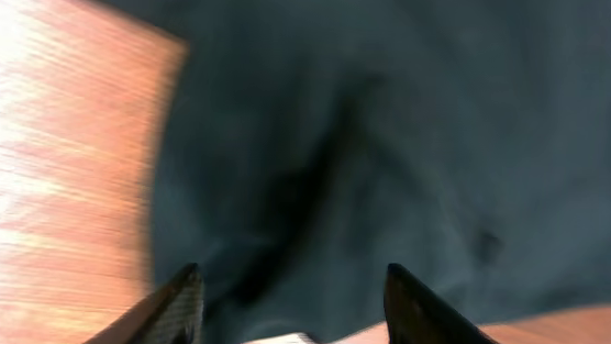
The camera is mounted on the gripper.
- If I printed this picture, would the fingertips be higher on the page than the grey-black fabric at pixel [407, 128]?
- no
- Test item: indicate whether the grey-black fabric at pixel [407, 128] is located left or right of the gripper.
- right
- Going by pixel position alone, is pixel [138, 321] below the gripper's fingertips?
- yes
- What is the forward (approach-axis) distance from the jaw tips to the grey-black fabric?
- 3.5 in
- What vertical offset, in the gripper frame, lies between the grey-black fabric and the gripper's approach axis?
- up by 0.3 in
